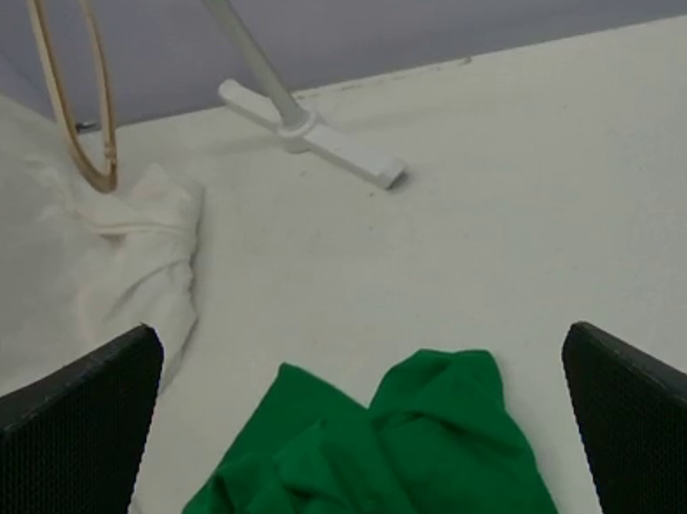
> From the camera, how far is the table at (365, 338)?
Approximately 63.4cm.
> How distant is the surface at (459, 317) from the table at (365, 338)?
Best guess: 8.9cm.
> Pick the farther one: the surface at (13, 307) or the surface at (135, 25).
the surface at (135, 25)
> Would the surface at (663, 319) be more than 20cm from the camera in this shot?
Yes.
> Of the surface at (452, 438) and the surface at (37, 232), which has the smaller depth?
The nearer one is the surface at (452, 438).
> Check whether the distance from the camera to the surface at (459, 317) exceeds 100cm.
No.
